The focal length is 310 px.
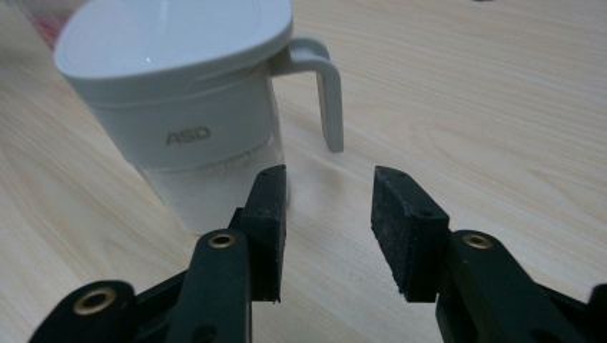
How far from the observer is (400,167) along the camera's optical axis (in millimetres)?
211

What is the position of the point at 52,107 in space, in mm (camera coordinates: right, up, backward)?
(-219, 55, -269)

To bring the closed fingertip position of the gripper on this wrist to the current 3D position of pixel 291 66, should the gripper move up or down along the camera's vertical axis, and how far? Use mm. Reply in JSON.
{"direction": "up", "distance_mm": 52}

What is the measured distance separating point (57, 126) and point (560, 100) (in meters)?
0.407

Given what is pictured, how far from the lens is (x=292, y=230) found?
0.186 m

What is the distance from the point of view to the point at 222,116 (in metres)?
0.117

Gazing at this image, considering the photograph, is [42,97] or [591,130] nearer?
[591,130]

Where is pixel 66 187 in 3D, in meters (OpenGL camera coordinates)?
(-0.164, -0.012, -0.213)

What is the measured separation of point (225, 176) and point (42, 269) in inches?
5.16

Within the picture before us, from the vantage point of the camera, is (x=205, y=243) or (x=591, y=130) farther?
(x=591, y=130)

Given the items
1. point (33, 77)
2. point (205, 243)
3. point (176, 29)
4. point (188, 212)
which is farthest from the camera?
point (33, 77)

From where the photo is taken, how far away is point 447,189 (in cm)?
19.9

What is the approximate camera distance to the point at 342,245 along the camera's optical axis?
0.586 ft

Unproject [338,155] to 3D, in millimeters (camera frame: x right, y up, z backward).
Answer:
(25, 11, -220)

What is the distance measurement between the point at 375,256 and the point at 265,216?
118 millimetres

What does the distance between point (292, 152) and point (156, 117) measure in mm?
122

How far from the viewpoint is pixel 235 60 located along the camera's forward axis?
0.104 m

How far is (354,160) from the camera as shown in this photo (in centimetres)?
21.7

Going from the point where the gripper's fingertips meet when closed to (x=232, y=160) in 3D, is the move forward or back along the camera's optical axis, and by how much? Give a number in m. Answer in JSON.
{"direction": "forward", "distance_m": 0.024}

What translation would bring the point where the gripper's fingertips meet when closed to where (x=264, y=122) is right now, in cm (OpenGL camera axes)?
(-2.5, 2.7, -2.0)

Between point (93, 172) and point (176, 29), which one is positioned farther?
point (93, 172)

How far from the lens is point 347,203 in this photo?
0.642ft

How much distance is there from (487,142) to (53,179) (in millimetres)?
310

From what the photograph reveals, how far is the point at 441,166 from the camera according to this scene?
0.211 m

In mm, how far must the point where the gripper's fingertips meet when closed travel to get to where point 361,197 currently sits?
91

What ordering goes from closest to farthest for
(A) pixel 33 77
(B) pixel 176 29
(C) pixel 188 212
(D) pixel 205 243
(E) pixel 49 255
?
1. (D) pixel 205 243
2. (B) pixel 176 29
3. (C) pixel 188 212
4. (E) pixel 49 255
5. (A) pixel 33 77

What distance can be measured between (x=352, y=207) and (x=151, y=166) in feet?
0.383
